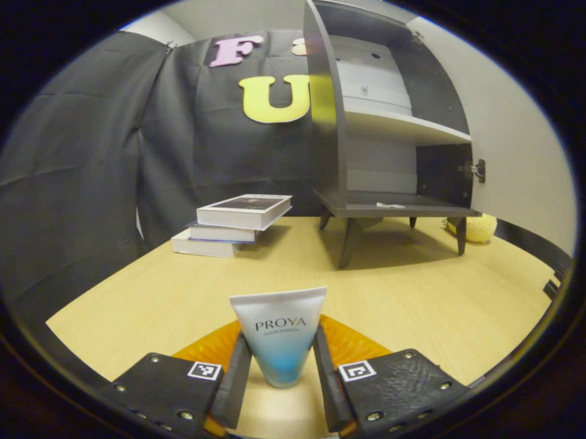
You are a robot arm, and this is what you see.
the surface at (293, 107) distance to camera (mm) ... 702
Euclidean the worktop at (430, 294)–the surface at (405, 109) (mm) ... 690
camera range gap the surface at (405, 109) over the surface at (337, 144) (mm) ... 234
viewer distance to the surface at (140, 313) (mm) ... 203
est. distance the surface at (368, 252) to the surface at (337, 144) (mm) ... 294
